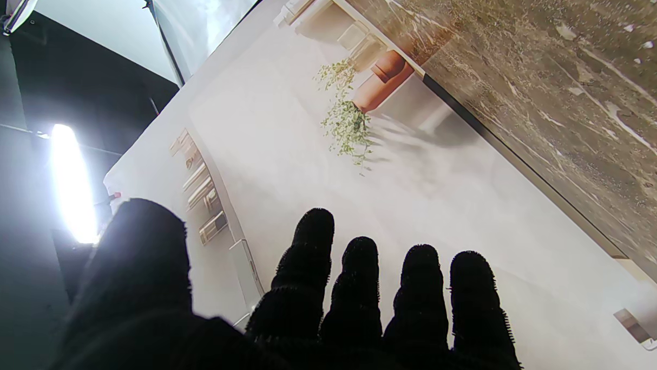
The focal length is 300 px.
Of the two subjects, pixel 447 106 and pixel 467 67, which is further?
pixel 447 106

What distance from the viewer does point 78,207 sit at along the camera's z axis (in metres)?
2.169

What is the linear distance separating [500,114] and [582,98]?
186 mm

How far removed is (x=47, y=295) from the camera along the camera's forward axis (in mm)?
1854

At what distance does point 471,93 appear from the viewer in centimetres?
44.6

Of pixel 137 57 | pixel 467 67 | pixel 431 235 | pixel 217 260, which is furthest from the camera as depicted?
pixel 137 57

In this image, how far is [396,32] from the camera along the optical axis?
569 mm

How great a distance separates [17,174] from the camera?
210.8 cm

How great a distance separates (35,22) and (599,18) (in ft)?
15.487

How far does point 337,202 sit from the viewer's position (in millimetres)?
731

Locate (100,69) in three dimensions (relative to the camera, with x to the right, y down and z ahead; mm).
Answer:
(-2647, -1341, 3427)

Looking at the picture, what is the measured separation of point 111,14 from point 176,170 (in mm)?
3388

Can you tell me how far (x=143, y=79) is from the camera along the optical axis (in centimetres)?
383.8

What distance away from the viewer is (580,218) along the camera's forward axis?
476 mm

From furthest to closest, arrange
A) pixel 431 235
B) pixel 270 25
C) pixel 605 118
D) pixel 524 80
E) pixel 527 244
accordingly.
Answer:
1. pixel 270 25
2. pixel 431 235
3. pixel 527 244
4. pixel 524 80
5. pixel 605 118

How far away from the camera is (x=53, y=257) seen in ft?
6.531

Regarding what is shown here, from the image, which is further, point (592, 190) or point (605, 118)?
point (592, 190)

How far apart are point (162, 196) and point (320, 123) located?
0.701 meters

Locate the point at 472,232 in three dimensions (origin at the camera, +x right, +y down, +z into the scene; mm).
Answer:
(276, 92, 565)

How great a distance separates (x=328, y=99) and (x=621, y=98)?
2.218ft

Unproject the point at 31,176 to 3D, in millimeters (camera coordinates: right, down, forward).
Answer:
(-2205, -59, 2175)

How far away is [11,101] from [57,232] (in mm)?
1239

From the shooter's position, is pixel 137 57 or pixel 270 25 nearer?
pixel 270 25
